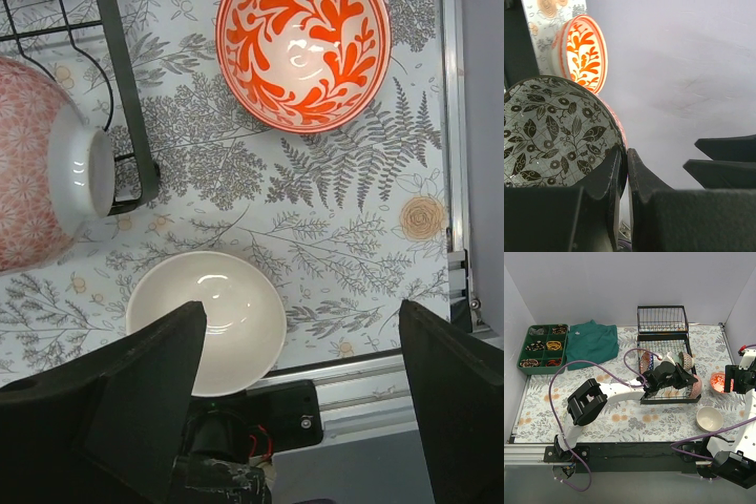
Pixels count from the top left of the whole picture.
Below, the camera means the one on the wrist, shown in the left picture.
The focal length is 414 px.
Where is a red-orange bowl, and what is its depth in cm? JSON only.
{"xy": [302, 58], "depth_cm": 30.9}
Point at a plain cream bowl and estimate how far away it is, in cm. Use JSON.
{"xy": [233, 334], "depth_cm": 37.0}
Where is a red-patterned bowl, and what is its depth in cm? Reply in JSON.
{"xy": [16, 157], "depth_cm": 17.2}
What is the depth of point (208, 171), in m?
0.34
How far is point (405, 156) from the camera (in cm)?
35.0
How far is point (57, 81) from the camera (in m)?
0.31
